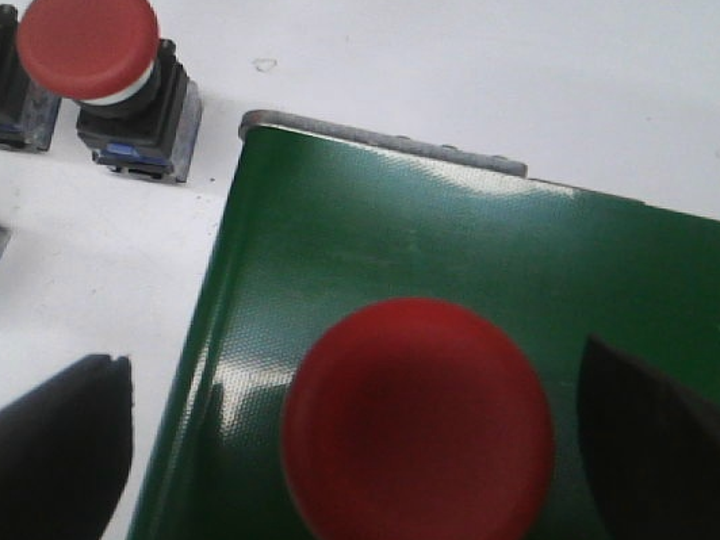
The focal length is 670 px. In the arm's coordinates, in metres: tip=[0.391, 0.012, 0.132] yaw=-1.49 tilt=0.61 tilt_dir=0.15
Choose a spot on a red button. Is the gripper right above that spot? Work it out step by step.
Red button: at (417, 443)
Going straight down, the gripper lands at: (354, 435)
Offset right in the picture ≈ 0.011 m
Offset up in the picture ≈ -0.001 m
Picture right, in the arm's axes = (cos(yaw), sin(yaw)) = (cos(-1.49), sin(-1.49)) = (0.081, -0.997)
Picture up, in the arm's axes = (-sin(yaw), cos(yaw)) = (0.997, 0.081)
Move = offset right × picture right + offset up × picture up = 0.011 × (0.081, -0.997) + (-0.001) × (0.997, 0.081) = (0.000, -0.011) m
New position = tip + move = (0.391, 0.012) + (0.000, -0.011) = (0.391, 0.001) m
Length of the move = √(0.000² + (-0.011)²) = 0.011 m
Lined up (within 0.02 m)? 0.011 < 0.02, so yes
